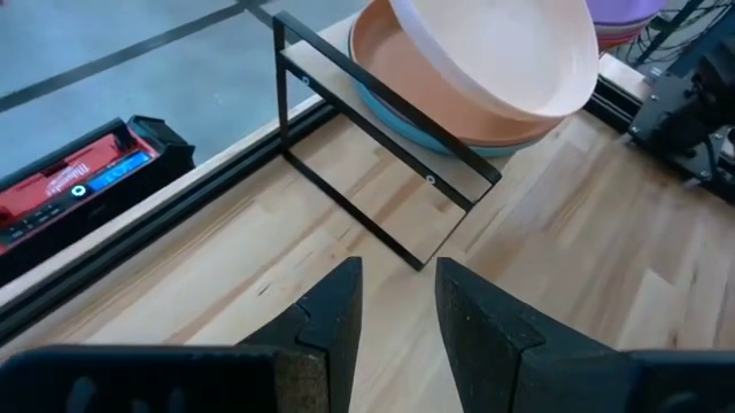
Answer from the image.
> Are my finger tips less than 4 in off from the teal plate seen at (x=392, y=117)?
no
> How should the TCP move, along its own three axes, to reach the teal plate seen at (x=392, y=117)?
0.2 in to the right, then 1.1 in up, then 6.8 in forward
